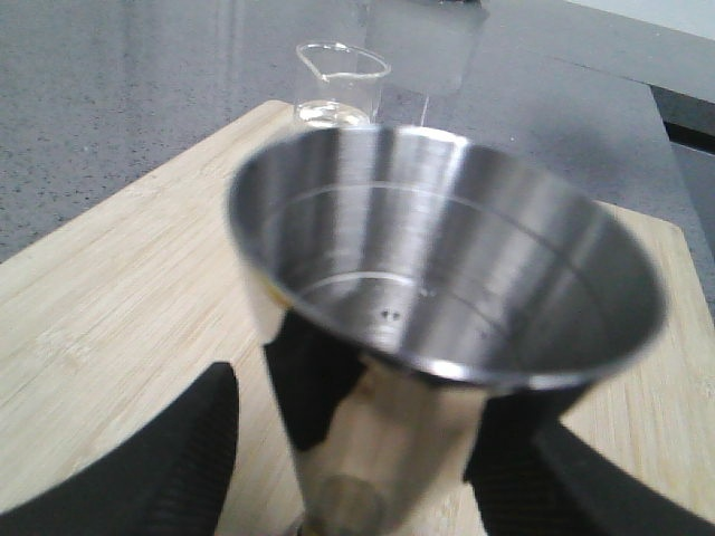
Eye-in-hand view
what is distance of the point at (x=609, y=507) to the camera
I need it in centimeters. Depth: 6.8 centimeters.
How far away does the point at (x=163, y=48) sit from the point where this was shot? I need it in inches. 18.7 inches.
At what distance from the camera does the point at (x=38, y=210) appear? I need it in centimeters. Approximately 26.2 centimeters.
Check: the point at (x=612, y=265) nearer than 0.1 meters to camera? yes
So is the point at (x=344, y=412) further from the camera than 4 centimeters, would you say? yes
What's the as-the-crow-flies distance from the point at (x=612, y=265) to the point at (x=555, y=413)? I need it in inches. Just about 0.8 inches.
